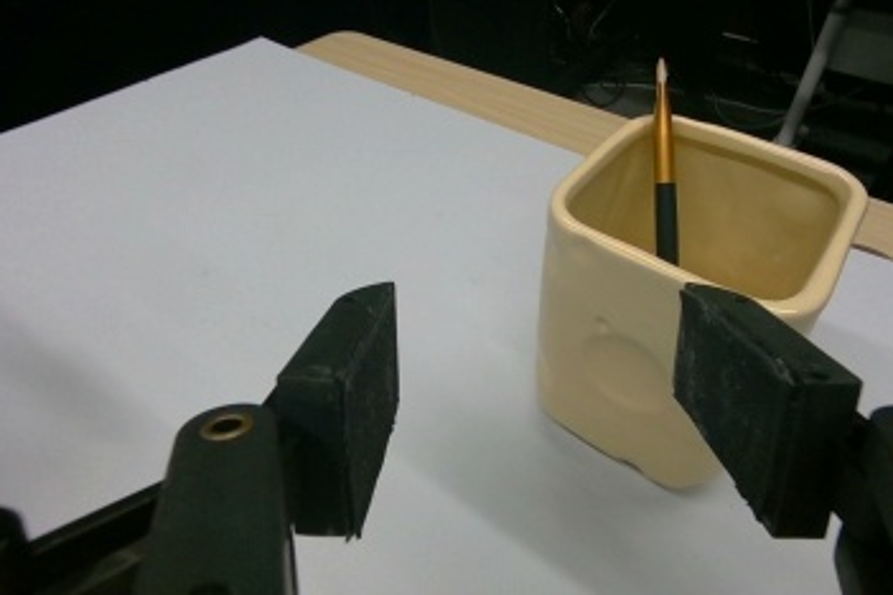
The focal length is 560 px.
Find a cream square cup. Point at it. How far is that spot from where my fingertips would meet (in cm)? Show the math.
Where the fingertips would meet: pixel (534, 321), depth ~ 11.2 cm
Cream square cup: pixel (769, 204), depth ~ 19.9 cm
Ahead = object depth - fingertip depth = 19.9 - 11.2 = 8.7 cm
Right of the fingertips ~ 9.2 cm
Down from the fingertips ~ -3.7 cm
Straight-line distance = sqrt(ahead**2 + right**2 + down**2) = sqrt(8.7**2 + 9.2**2 + (-3.7)**2) = 13.2 cm
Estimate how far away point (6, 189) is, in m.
0.363
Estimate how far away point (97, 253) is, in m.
0.319
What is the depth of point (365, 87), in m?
0.468
